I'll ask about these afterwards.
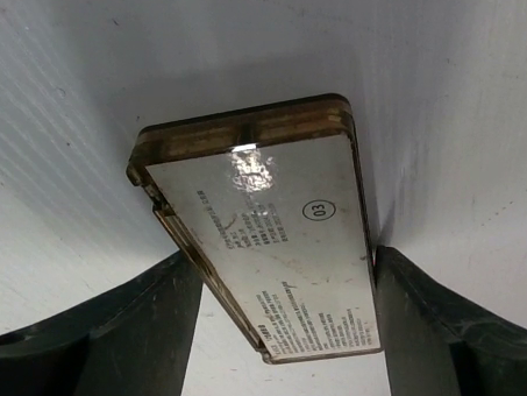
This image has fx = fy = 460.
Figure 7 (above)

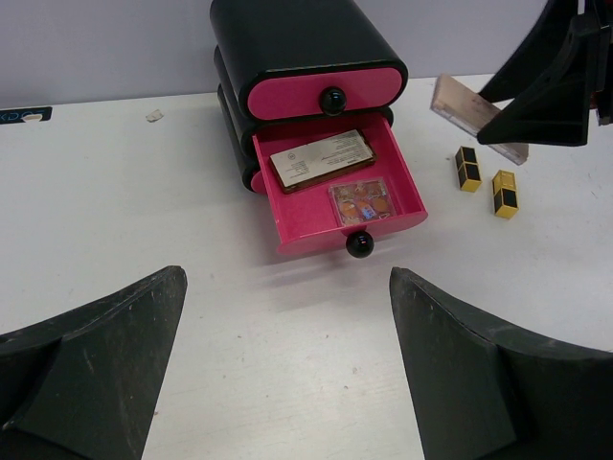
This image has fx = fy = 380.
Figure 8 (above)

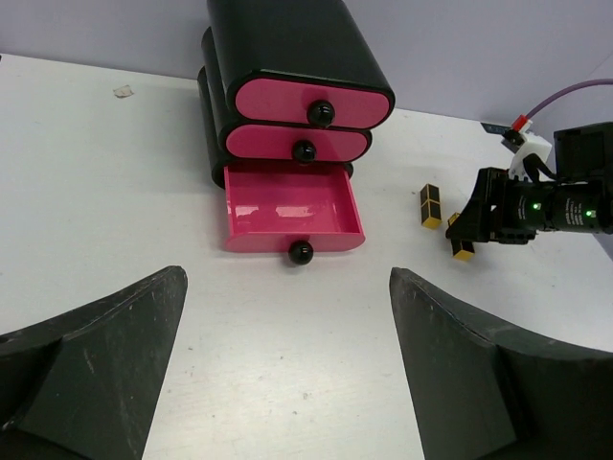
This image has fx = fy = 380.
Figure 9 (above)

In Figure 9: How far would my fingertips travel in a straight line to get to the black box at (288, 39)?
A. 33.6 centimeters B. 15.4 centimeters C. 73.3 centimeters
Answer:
A
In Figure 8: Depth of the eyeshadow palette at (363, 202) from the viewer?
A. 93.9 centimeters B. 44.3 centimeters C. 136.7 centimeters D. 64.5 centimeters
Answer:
B
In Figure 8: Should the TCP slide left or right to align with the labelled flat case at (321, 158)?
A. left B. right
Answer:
B
